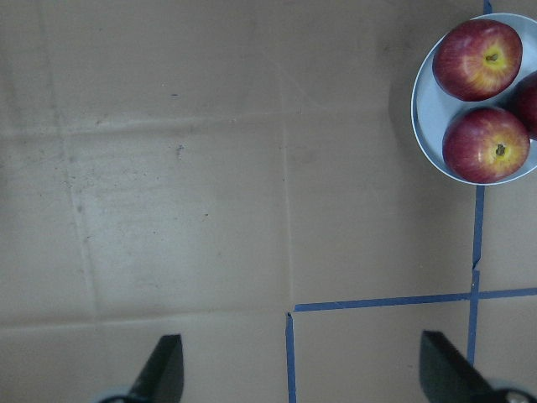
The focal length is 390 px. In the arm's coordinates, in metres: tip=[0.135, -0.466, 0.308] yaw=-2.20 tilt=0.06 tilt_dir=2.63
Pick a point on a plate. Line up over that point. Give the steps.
Plate: pixel (433, 108)
Where the gripper would land: (279, 212)
Offset right in the picture ≈ 0.175 m
Offset up in the picture ≈ 0.119 m
Picture right, in the arm's axes = (cos(yaw), sin(yaw)) = (cos(-2.20), sin(-2.20)) = (-0.589, -0.808)
Picture up, in the arm's axes = (-sin(yaw), cos(yaw)) = (0.808, -0.589)
Move = offset right × picture right + offset up × picture up = 0.175 × (-0.589, -0.808) + 0.119 × (0.808, -0.589) = (-0.007, -0.211) m
Target = tip + move = (0.135, -0.466) + (-0.007, -0.211) = (0.128, -0.677) m
Distance to move = √((-0.007)² + (-0.211)²) = 0.211 m
Lined up to begin with (within 0.02 m)? 0.211 ≥ 0.02, so no
